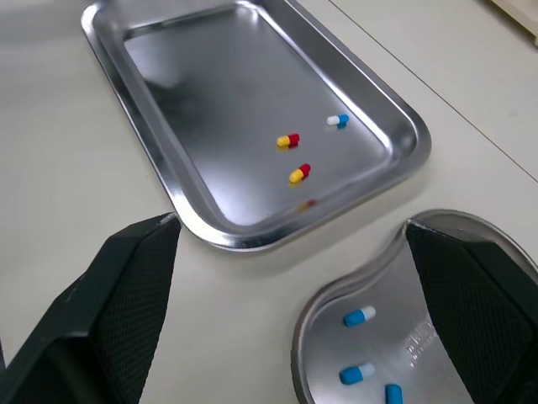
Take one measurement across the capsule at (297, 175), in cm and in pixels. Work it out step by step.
Physical span ≈ 2.0 cm
Edges: (290, 181), (310, 166)
Span in the image = √((310 − 290)² + (181 − 166)²) = 25 px
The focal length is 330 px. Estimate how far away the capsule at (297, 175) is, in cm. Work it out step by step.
Depth = focal length × physical span ÷ span in the image = 330 × 2.0 ÷ 25 = 26.4 cm
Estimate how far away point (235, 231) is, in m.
0.226
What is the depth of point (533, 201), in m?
0.262
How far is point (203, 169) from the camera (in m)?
0.253
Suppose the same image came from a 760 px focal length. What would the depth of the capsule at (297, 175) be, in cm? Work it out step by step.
Depth = focal length × physical span ÷ span in the image = 760 × 2.0 ÷ 25 = 60.8 cm
